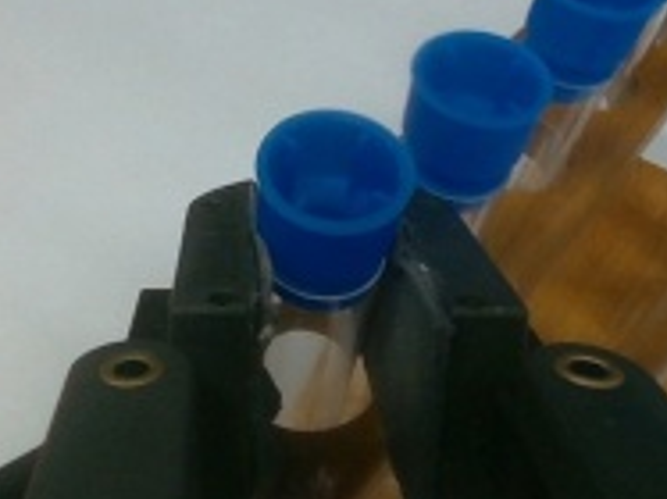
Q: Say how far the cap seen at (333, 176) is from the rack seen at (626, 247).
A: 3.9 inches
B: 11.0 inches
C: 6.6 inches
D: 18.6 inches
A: C
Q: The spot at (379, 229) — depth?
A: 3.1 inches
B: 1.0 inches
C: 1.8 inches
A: A
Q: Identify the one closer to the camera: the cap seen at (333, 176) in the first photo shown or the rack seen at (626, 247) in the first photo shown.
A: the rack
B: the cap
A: B
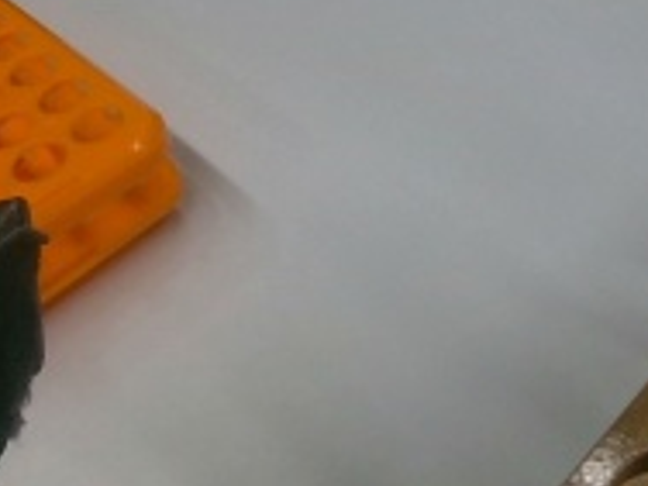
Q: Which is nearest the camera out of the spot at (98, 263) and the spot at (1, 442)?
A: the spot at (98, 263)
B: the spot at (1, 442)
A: B
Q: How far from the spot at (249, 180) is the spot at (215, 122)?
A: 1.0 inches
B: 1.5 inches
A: B
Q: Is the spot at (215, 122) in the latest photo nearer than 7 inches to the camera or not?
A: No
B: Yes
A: A
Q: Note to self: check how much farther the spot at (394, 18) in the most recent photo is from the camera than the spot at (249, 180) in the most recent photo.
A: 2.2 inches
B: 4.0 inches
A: A
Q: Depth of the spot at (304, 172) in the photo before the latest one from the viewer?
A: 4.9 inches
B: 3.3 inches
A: B
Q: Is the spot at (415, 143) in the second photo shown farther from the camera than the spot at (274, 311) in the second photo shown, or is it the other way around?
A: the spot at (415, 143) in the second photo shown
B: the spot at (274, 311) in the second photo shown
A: A
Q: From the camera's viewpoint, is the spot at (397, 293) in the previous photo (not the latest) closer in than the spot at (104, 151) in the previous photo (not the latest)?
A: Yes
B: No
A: A
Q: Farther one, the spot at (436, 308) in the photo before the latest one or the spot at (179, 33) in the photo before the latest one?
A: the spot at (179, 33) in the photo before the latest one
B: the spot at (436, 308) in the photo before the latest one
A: A
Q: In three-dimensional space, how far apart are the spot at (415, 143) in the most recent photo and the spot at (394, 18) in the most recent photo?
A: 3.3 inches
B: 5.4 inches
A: A
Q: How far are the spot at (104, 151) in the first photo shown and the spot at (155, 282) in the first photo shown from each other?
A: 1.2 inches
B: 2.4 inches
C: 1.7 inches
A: B
